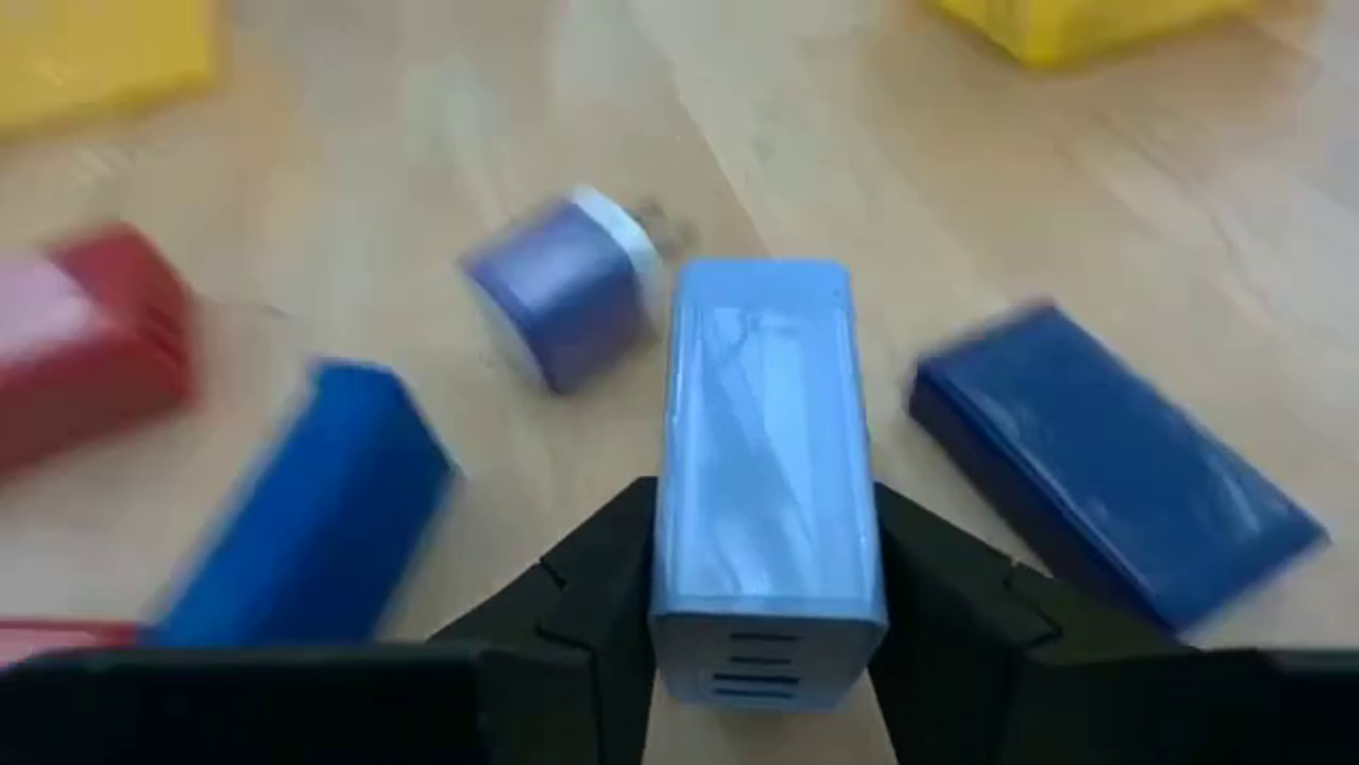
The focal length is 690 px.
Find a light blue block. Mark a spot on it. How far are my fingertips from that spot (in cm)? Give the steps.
Where the fingertips would meet: pixel (750, 503), depth ≈ 10.9 cm
Light blue block: pixel (765, 455), depth ≈ 8.2 cm
Forward = object depth − fingertip depth = 8.2 − 10.9 = -2.7 cm
Right of the fingertips ≈ -0.1 cm
Down from the fingertips ≈ -1.0 cm
Straight-line distance = √(forward² + right² + down²) = √((-2.7)² + (-0.1)² + (-1.0)²) = 2.9 cm
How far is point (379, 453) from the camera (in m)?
0.116
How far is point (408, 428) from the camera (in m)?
0.123
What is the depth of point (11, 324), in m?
0.147
